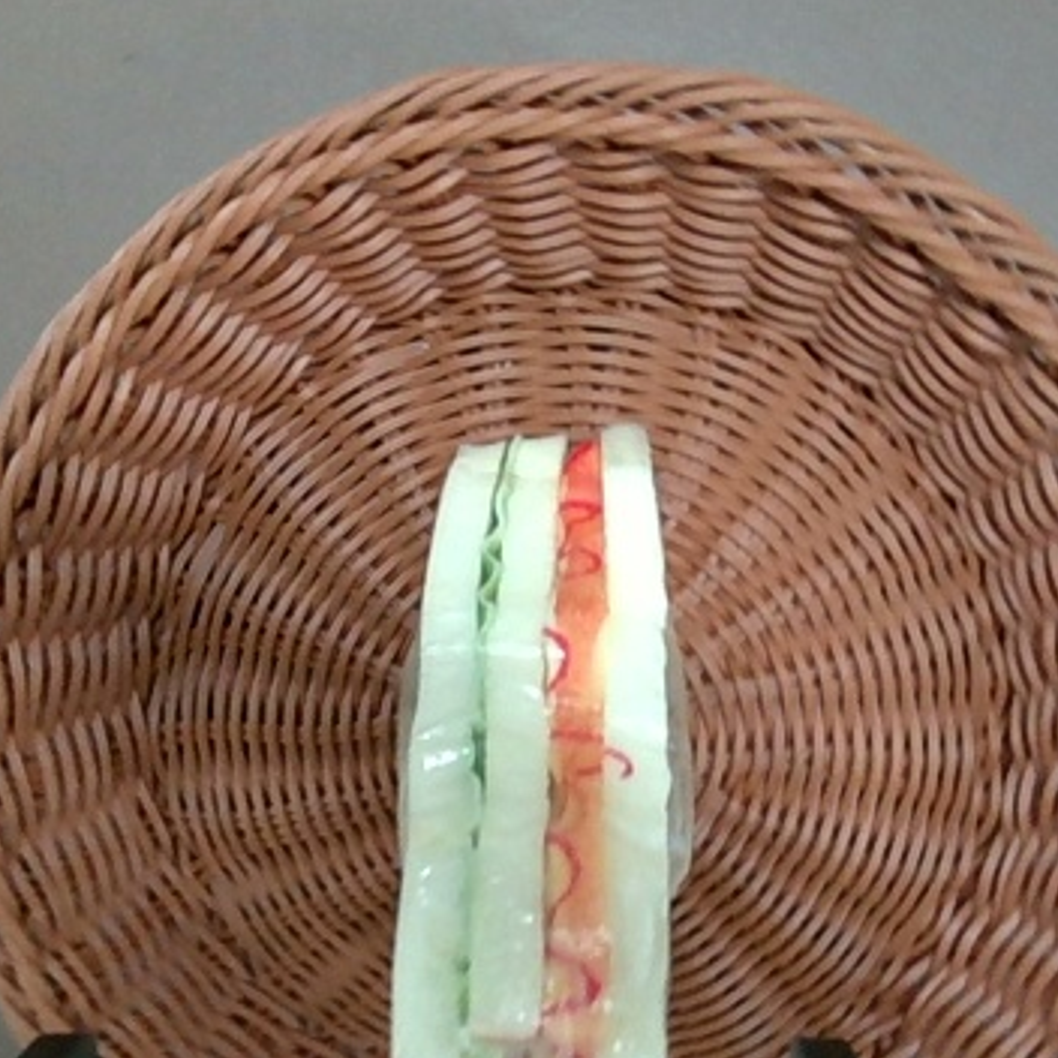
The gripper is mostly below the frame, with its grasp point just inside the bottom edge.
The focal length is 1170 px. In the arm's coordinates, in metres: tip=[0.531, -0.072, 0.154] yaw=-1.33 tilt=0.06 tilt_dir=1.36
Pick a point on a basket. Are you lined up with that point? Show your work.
Basket: pixel (957, 599)
Where the gripper would land: (475, 972)
Error right in the picture ≈ 0.110 m
Error up in the picture ≈ 0.053 m
Picture right, in the arm's axes = (cos(yaw), sin(yaw)) = (cos(-1.33), sin(-1.33)) = (0.238, -0.971)
Picture up, in the arm's axes = (-sin(yaw), cos(yaw)) = (0.971, 0.238)
Move = error right × picture right + error up × picture up = 0.110 × (0.238, -0.971) + 0.053 × (0.971, 0.238) = (0.078, -0.094) m
Goal = tip + move = (0.531, -0.072) + (0.078, -0.094) = (0.609, -0.166) m
Distance to move = √(0.078² + (-0.094)²) = 0.122 m
Lined up (within 0.02 m)? 0.122 ≥ 0.02, so no
